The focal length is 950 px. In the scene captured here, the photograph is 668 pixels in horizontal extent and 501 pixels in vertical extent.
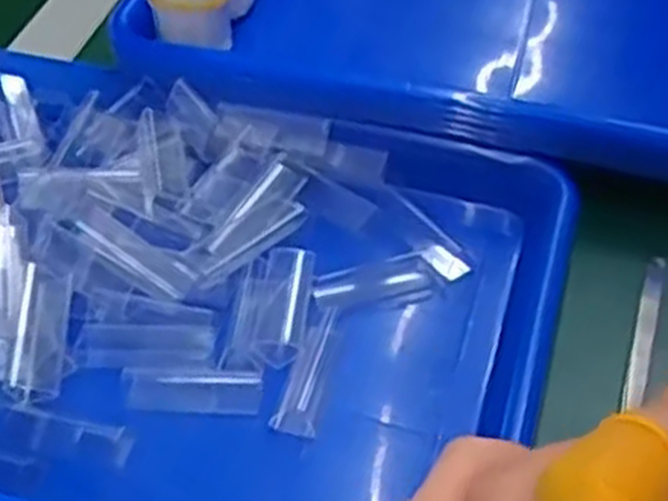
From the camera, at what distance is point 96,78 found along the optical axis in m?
0.507

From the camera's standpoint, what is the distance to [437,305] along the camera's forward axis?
0.427 meters

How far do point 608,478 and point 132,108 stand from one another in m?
0.375

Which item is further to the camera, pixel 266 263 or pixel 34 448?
pixel 266 263

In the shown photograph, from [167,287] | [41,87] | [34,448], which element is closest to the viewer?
[34,448]

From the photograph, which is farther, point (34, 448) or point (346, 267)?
point (346, 267)

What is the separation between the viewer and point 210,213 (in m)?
0.435

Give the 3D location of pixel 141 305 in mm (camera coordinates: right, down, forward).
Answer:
(-81, 23, 401)

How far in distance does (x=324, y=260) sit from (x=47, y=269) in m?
0.119

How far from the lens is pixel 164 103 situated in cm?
48.4

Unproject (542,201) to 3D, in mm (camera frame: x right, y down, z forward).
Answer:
(100, -24, 456)

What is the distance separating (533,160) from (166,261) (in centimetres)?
18.1

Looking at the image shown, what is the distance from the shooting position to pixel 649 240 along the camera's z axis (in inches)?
18.59

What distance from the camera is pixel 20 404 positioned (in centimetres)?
36.8

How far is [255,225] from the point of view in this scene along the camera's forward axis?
1.413 ft

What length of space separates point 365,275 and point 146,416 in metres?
0.116

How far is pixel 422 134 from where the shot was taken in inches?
18.46

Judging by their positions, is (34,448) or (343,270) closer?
(34,448)

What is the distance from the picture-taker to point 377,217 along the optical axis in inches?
17.55

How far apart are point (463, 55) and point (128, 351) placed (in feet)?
0.838

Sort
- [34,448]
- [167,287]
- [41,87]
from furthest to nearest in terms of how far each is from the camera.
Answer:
[41,87]
[167,287]
[34,448]

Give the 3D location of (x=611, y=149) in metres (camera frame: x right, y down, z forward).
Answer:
(0.131, -0.048, 0.448)

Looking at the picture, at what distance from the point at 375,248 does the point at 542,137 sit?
3.83 inches
